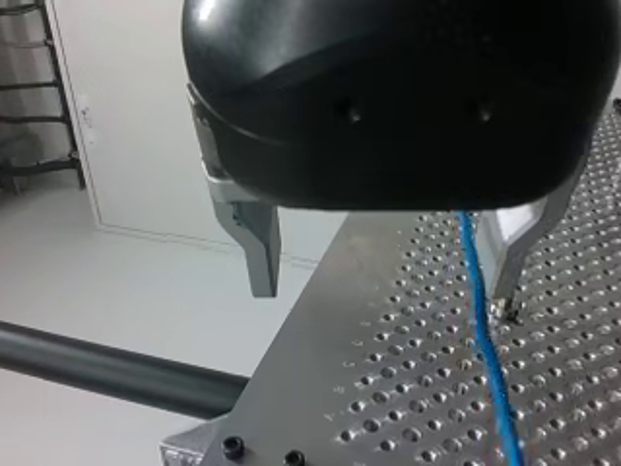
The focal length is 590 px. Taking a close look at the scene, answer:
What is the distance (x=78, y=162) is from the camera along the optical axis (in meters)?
1.980

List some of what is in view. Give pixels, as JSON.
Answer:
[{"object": "blue cable", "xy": [486, 358]}]

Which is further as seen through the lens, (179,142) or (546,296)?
(179,142)

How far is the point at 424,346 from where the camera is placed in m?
0.349

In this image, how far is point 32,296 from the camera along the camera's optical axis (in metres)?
1.558

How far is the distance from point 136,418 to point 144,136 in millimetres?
751

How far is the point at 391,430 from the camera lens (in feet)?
0.964

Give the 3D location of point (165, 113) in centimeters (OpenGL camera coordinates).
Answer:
(-36.9, 30.5, -154.2)

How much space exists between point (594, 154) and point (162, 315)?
3.691 feet

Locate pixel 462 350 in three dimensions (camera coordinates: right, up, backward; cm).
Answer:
(9.1, -7.0, -34.6)

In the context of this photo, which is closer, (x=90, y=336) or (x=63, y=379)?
(x=63, y=379)

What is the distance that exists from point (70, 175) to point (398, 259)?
1923 mm

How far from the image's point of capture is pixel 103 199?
175.3 centimetres

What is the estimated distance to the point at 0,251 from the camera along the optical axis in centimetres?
173.5

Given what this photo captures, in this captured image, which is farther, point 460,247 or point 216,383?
point 460,247

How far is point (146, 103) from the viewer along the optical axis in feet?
5.077

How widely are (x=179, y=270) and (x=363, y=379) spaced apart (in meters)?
1.369

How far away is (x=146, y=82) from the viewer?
4.969 ft
